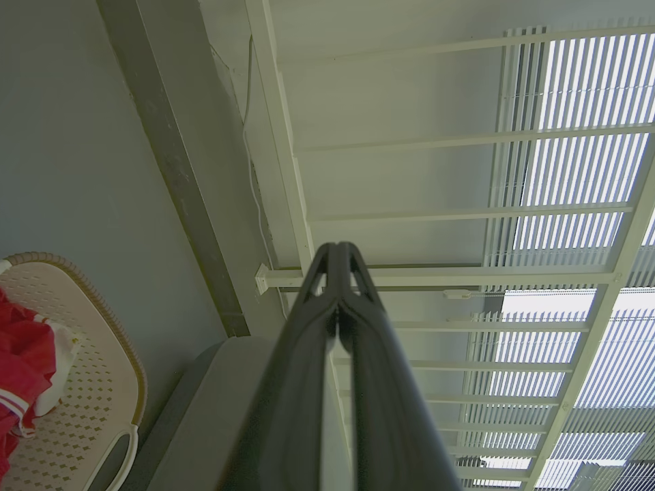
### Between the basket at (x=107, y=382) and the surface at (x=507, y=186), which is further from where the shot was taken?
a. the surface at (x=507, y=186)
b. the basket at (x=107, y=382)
a

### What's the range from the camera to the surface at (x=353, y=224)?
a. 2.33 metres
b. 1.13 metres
b

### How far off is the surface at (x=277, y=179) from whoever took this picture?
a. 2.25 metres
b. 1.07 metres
b

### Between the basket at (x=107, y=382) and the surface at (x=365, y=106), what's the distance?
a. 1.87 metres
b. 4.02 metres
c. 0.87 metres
c

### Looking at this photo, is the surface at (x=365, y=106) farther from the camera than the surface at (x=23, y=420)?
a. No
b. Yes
b

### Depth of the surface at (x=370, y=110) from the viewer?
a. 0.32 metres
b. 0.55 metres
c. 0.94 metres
c

